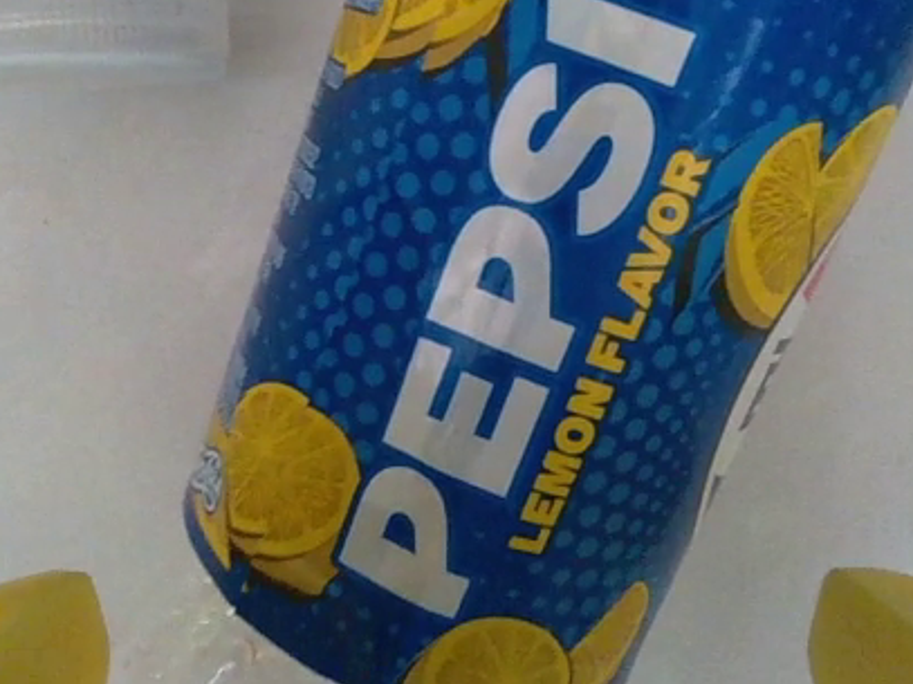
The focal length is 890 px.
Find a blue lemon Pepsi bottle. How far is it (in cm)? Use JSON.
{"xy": [644, 10], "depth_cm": 6.7}
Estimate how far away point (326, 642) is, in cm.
8.1
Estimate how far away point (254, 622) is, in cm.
8.4
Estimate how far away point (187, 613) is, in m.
0.153
